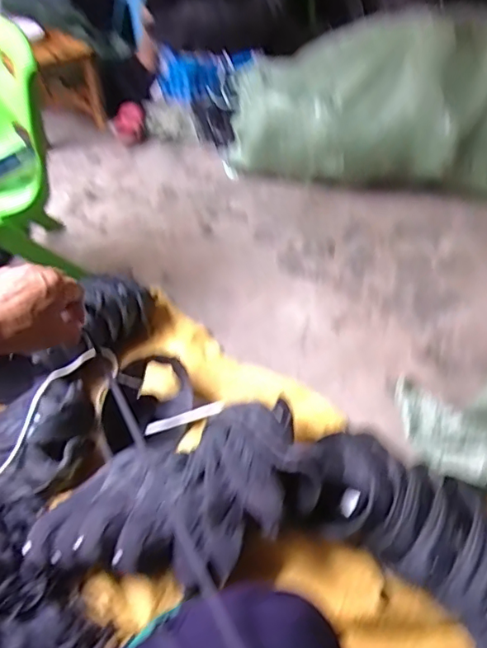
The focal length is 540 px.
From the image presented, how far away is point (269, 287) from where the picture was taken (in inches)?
51.92

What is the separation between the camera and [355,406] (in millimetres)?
1064

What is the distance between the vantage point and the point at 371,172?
153.5 cm

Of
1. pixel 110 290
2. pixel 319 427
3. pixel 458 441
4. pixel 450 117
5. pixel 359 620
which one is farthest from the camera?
pixel 450 117

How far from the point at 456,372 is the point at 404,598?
51.1 centimetres

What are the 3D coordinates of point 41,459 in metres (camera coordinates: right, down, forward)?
(-0.334, 0.226, 0.881)

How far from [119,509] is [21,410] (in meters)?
0.27

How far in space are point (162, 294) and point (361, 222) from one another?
1.942ft

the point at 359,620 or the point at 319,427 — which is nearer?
the point at 359,620

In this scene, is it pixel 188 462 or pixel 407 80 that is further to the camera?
pixel 407 80

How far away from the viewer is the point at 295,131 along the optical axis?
1556 mm

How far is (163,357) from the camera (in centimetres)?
102.7

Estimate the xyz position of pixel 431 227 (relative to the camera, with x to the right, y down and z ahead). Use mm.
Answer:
(509, -257, 1469)

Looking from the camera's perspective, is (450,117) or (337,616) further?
(450,117)

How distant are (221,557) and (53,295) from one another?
454 mm

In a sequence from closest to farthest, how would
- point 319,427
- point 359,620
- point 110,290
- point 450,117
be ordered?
point 359,620
point 319,427
point 110,290
point 450,117

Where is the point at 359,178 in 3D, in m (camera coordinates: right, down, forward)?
(0.329, -0.408, 1.556)

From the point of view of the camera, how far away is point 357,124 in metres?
1.44

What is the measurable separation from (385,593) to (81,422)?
1.826 feet

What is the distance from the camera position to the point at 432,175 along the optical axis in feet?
5.03

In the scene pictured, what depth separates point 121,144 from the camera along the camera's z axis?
183.4cm

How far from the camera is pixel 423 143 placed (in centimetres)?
145.5

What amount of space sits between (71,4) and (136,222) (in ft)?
3.21
